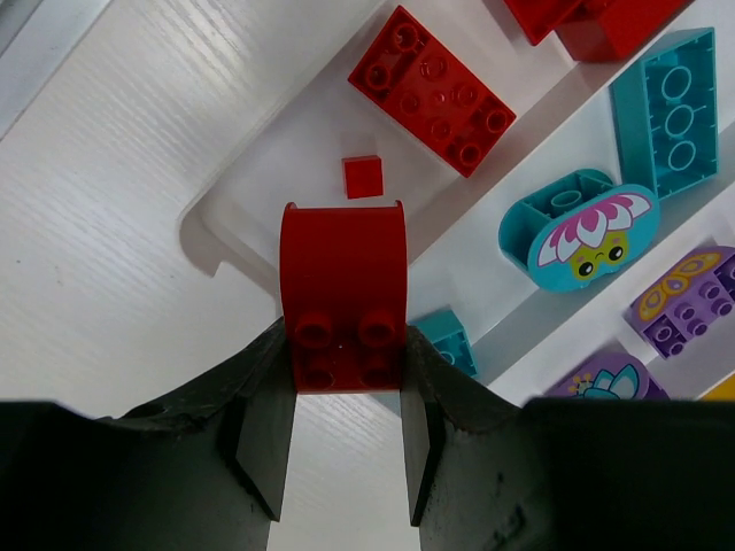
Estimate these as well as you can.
Tell me: the red brick @ (343, 293) or the teal flower-face brick @ (580, 233), which is nearer the camera? red brick
Of point (191, 405) and the tray @ (236, 235), which lies nearer to the camera? point (191, 405)
Is point (45, 191) out past 300 mm from the camera? no
please estimate depth for point (688, 170)
In millimetres, please. No need to be exact. Digits only. 206
Point (688, 170) is how far from point (191, 405)? In millimetres, please. No need to be exact. Digits only. 232
Looking at this photo, is point (363, 363) or point (404, 198) farther from where the picture was taken? point (404, 198)
What distance is point (78, 223) from the camera at? In millimetres, please. No need to be exact. Digits only. 191
